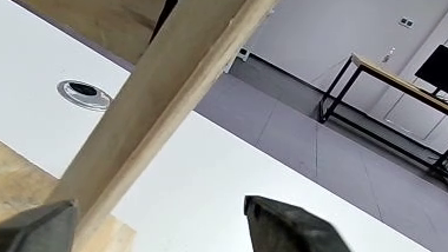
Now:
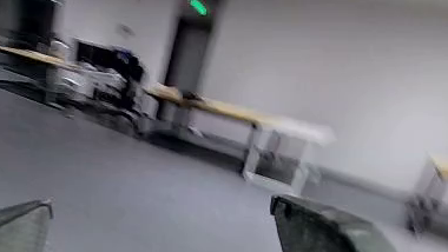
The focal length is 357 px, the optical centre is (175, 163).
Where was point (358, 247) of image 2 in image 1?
on the gripper
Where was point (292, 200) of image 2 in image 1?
on the gripper
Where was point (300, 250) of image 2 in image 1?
on the gripper
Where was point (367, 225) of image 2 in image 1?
on the gripper
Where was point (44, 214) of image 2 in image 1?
on the gripper
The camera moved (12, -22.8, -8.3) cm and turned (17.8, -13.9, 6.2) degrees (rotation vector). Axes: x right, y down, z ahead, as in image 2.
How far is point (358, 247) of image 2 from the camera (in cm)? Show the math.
Match in image 1: it moves with the camera, so can't triangulate
Depth by eye ≈ 6.5 cm
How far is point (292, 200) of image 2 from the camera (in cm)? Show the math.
Match in image 1: it moves with the camera, so can't triangulate
Depth by eye ≈ 9.0 cm
